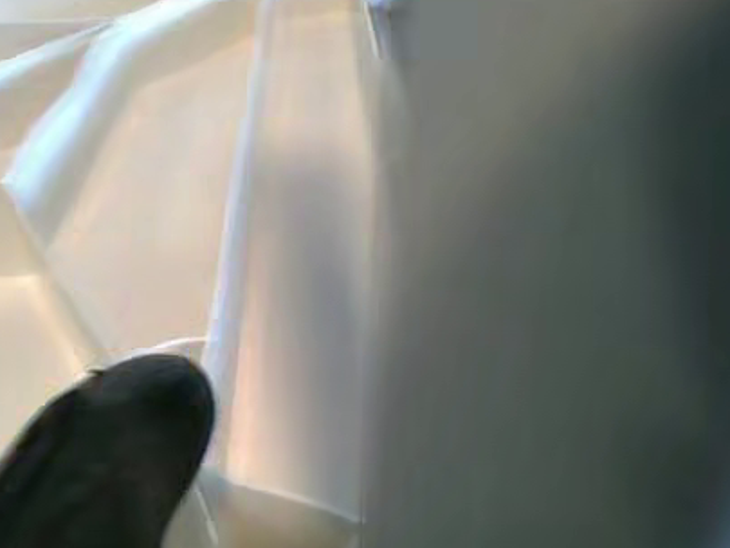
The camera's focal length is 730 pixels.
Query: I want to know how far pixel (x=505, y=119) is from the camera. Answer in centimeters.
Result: Approx. 6.7 centimeters.
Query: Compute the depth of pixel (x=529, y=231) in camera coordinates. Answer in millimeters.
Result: Approx. 64 millimeters.
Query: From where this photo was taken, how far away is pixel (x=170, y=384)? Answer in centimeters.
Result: Approx. 8.7 centimeters.
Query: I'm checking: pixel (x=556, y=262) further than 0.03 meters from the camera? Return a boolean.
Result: True
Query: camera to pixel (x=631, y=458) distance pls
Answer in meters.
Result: Approx. 0.057 meters.
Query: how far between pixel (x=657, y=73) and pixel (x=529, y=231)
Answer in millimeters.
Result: Approx. 16 millimeters.
